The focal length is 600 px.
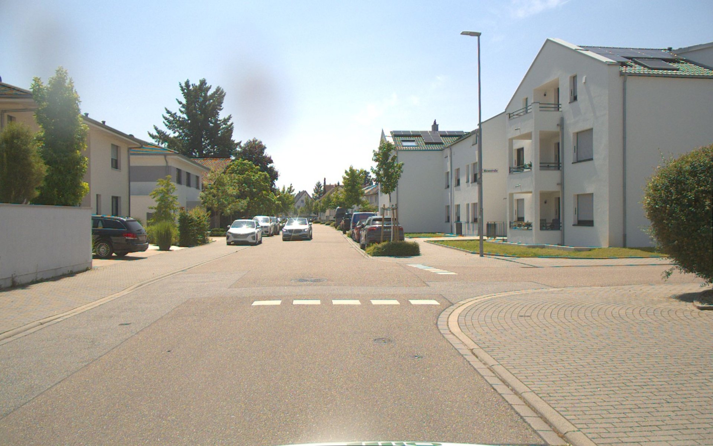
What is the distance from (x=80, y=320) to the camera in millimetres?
9294

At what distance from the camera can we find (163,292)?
41.4 ft

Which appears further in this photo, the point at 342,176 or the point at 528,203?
the point at 342,176

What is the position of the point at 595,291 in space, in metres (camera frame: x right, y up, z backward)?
(4.60, -1.37, -11.84)

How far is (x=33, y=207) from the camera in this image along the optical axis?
14.3 m

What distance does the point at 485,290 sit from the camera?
1232cm

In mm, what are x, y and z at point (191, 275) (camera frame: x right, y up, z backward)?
(-4588, -1442, -16085)

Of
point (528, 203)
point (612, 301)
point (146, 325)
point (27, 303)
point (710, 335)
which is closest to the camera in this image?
point (710, 335)

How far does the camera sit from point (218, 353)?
678 cm

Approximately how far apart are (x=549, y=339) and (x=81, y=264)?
14.1 metres

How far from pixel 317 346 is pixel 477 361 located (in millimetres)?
1880

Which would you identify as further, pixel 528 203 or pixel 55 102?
pixel 528 203

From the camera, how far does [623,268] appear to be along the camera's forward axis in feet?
56.0

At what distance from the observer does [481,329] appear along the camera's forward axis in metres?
8.20

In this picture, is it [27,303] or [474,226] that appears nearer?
[27,303]

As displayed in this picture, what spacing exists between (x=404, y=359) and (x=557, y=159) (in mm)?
28961

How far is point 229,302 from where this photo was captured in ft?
35.0

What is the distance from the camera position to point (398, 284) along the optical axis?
13.4 m

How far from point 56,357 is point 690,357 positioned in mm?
6999

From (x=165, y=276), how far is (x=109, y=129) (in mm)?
17959

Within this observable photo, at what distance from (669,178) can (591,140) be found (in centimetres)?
1812

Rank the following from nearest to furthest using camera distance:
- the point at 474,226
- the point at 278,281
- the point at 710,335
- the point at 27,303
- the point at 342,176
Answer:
the point at 710,335 → the point at 27,303 → the point at 278,281 → the point at 474,226 → the point at 342,176

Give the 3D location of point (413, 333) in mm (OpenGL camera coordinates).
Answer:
(679, -1441, -7953)
